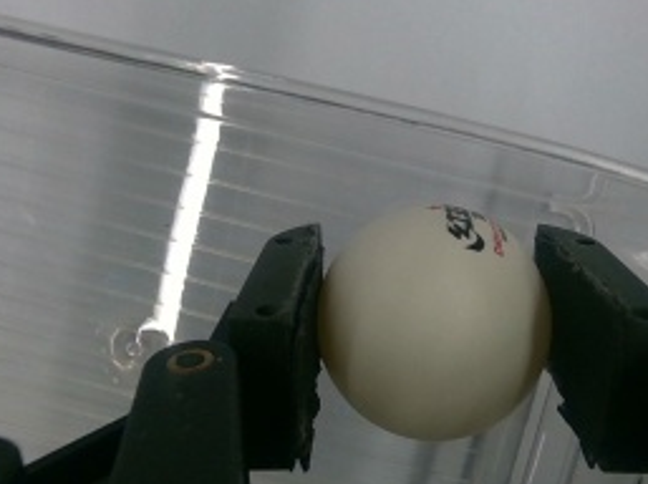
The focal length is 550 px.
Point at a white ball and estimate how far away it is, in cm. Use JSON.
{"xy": [434, 313], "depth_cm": 6.9}
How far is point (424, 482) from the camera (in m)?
0.18
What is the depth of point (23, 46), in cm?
17.1
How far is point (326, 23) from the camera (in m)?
0.17
